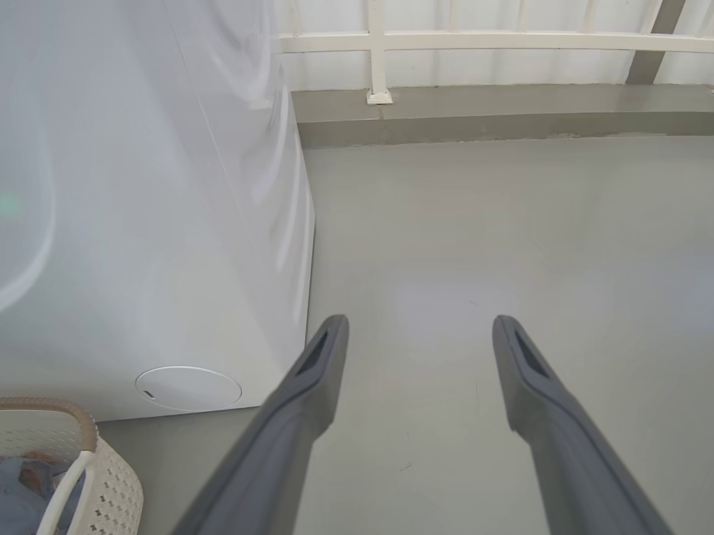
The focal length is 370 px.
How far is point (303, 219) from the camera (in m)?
0.580
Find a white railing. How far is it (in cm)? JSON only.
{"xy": [526, 41], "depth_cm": 93.5}
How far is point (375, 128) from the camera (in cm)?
94.5
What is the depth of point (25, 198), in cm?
23.2
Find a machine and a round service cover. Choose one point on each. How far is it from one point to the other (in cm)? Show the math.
Machine: pixel (118, 223), depth ≈ 23.8 cm
Round service cover: pixel (187, 386), depth ≈ 38.5 cm
Gap across the image ≈ 16.1 cm
Depth gap = 38.5 - 23.8 = 14.7 cm
Straight-line distance = √(gap across the image² + depth gap²) = √(16.1² + 14.7²) = 21.8 cm
